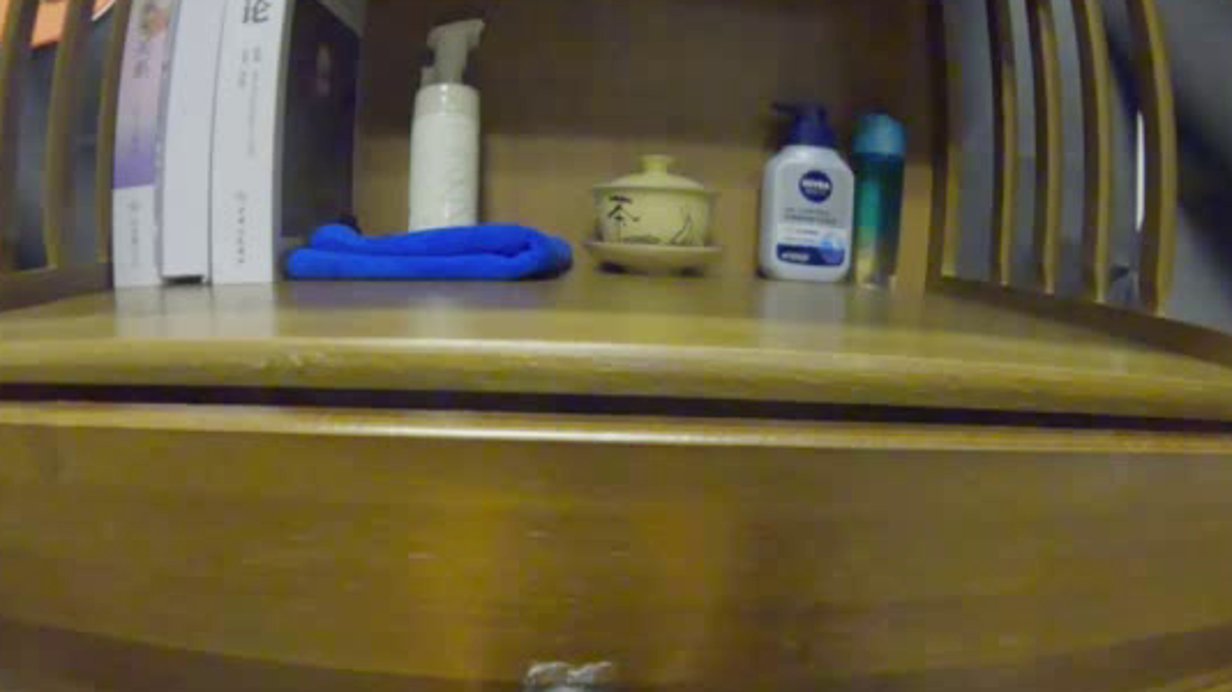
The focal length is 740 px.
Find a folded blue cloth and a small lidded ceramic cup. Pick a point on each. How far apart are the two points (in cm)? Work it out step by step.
Folded blue cloth: pixel (430, 254), depth ≈ 35.8 cm
Small lidded ceramic cup: pixel (654, 208), depth ≈ 41.1 cm
Offset across the image ≈ 12.8 cm
Depth offset = 41.1 - 35.8 = 5.3 cm
Total distance = sqrt(offset across the image^2 + depth offset^2) = sqrt(12.8^2 + 5.3^2) = 13.9 cm
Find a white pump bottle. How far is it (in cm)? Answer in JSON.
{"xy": [444, 134], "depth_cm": 42.5}
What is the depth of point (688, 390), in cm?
14.4
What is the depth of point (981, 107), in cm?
39.3
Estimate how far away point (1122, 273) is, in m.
0.282
